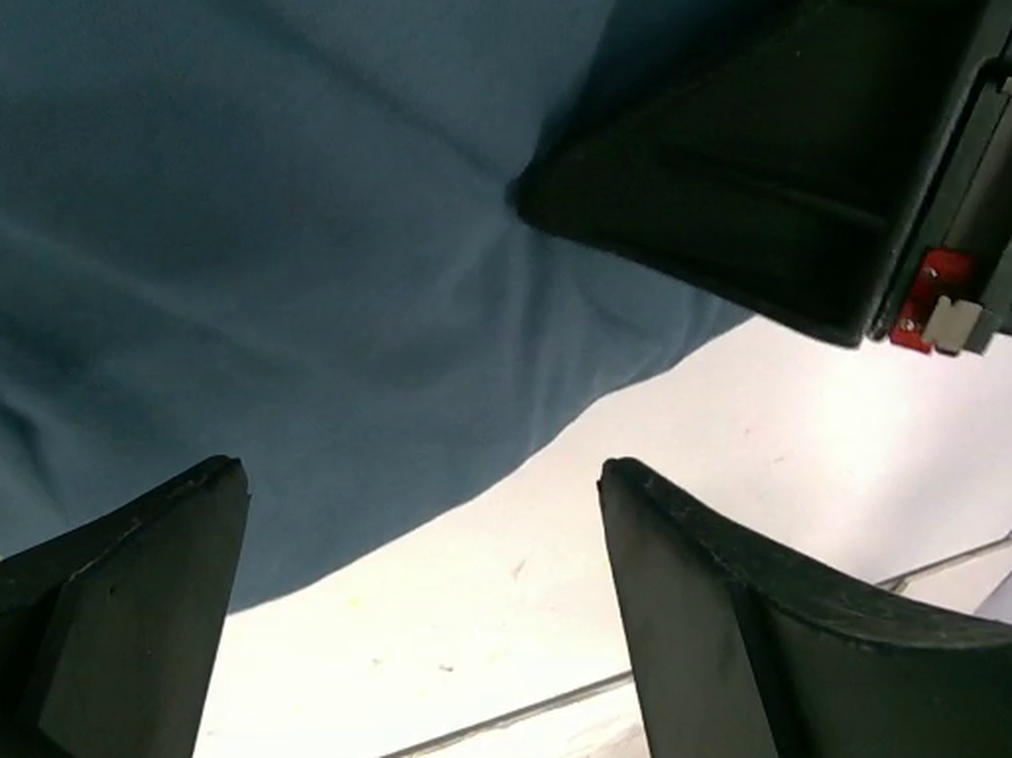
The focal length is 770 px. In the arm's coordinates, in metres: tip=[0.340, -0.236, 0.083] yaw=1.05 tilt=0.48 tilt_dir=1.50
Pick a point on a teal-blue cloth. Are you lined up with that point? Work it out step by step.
Teal-blue cloth: at (168, 166)
Going straight down, the gripper lands at: (333, 323)
Offset right in the image ≈ -0.028 m
Offset up in the image ≈ 0.044 m
Image right, in the arm's axes = (cos(yaw), sin(yaw)) = (cos(1.05), sin(1.05)) = (0.498, 0.867)
Image up, in the arm's axes = (-sin(yaw), cos(yaw)) = (-0.867, 0.498)
Move = offset right * image right + offset up * image up = -0.028 * (0.498, 0.867) + 0.044 * (-0.867, 0.498) = (-0.052, -0.002) m
Target = tip + move = (0.340, -0.236) + (-0.052, -0.002) = (0.288, -0.238) m
Length of the move = sqrt((-0.052)^2 + (-0.002)^2) = 0.052 m
Lined up (within 0.02 m)? 0.052 >= 0.02, so no
